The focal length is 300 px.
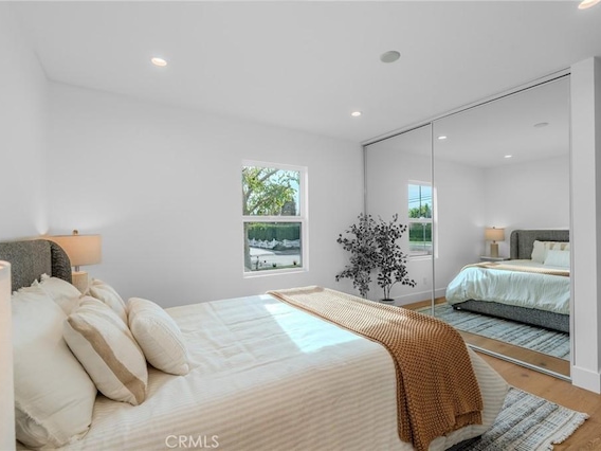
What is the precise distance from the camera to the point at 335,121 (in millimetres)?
3622

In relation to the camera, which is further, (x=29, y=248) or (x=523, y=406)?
(x=523, y=406)

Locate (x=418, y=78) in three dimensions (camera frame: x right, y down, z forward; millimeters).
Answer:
(1019, -1262, 2574)

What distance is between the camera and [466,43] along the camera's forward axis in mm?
2076

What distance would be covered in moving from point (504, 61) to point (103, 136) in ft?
11.4

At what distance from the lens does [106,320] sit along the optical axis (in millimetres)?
1254

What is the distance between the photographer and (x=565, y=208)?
7.88 ft

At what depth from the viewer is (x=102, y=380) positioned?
1106 mm

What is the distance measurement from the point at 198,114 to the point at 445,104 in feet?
8.59

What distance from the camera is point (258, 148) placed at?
3684mm

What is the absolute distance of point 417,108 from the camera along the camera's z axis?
320cm

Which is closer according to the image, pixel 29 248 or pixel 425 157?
pixel 29 248

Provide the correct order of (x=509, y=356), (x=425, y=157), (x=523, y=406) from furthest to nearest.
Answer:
(x=425, y=157)
(x=509, y=356)
(x=523, y=406)

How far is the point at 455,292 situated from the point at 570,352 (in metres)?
1.11

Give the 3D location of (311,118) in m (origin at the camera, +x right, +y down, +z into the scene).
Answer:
(0.13, -1.25, 3.51)

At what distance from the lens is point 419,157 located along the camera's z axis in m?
3.65

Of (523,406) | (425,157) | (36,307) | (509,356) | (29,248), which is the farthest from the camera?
(425,157)

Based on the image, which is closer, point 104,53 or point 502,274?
point 104,53

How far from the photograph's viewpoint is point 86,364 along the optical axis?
110 centimetres

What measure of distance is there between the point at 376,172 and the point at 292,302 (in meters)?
2.63

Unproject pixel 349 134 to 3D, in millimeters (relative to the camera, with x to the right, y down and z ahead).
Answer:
(688, -1257, 4175)

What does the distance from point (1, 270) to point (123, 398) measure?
771 millimetres

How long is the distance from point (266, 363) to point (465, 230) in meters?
2.71
